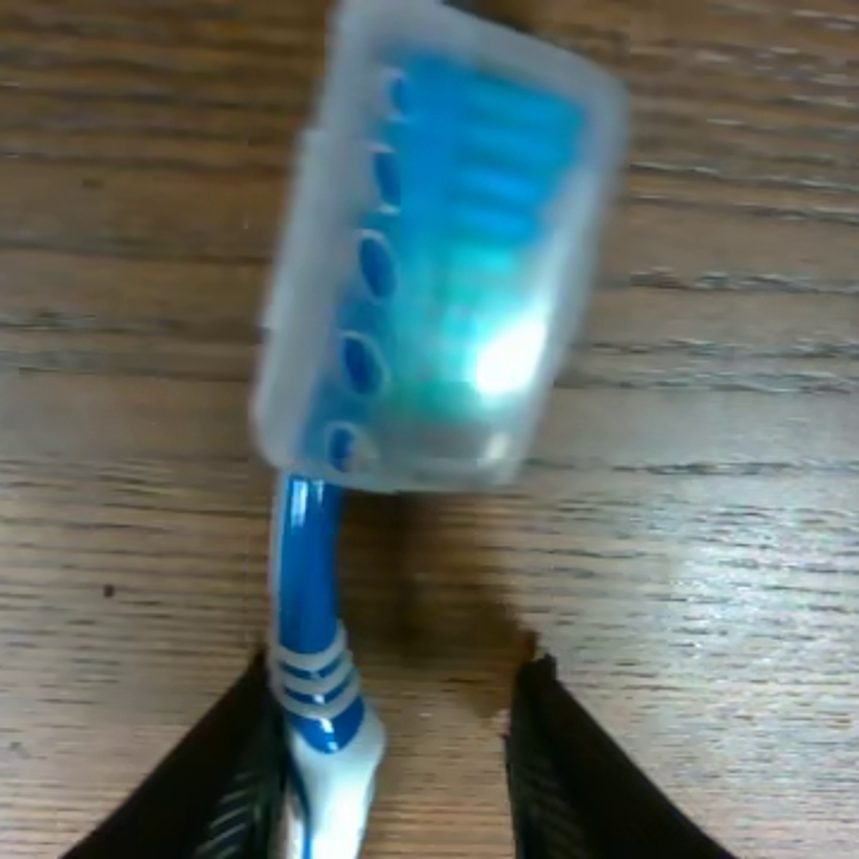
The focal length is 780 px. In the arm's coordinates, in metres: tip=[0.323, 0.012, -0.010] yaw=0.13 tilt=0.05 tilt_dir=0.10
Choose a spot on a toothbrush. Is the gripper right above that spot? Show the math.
Toothbrush: at (311, 626)
Spot straight below the gripper: (393, 690)
Offset right in the picture ≈ -0.009 m
Offset up in the picture ≈ 0.016 m
Picture right, in the arm's axes = (cos(yaw), sin(yaw)) = (cos(0.13), sin(0.13)) = (0.992, 0.130)
Picture up, in the arm's axes = (-sin(yaw), cos(yaw)) = (-0.130, 0.992)
Move = offset right * picture right + offset up * picture up = -0.009 * (0.992, 0.130) + 0.016 * (-0.130, 0.992) = (-0.011, 0.015) m
Target = tip + move = (0.323, 0.012) + (-0.011, 0.015) = (0.312, 0.027) m
Distance to move = sqrt((-0.011)^2 + 0.015^2) = 0.019 m
Lined up (within 0.02 m)? 0.019 < 0.02, so yes
